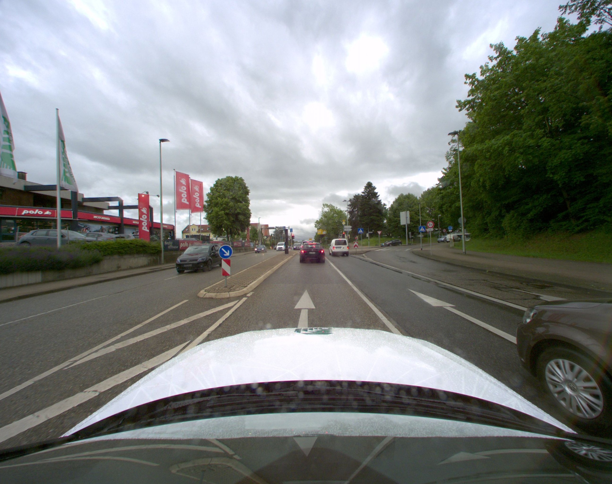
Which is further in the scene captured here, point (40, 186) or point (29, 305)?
point (40, 186)

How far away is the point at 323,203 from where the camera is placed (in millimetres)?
71524

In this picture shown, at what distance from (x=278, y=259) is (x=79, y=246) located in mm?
11902

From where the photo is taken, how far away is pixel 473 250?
22009 mm

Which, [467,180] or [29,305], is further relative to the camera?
[467,180]

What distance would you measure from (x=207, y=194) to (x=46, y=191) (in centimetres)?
2665

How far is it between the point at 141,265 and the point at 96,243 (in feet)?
12.4

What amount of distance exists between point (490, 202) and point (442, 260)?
14918 millimetres

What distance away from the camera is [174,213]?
23245mm

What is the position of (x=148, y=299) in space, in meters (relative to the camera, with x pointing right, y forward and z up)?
(-4.55, 6.43, -1.62)

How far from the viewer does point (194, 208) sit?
26137 millimetres

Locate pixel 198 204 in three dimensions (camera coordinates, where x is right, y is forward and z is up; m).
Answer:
(-12.92, 26.37, 4.13)

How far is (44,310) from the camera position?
5.79 metres

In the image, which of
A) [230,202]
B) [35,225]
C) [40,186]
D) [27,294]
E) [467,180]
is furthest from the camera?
[230,202]

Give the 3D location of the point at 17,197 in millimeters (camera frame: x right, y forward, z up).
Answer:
(-35256, 27614, 5066)

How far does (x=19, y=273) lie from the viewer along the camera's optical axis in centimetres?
959

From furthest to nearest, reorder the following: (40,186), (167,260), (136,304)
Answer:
1. (40,186)
2. (167,260)
3. (136,304)

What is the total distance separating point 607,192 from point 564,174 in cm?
307

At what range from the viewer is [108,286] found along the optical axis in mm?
9183

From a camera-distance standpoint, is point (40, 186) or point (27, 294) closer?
point (27, 294)

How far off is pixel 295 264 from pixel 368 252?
15011 mm

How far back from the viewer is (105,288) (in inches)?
344

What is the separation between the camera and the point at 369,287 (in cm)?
734
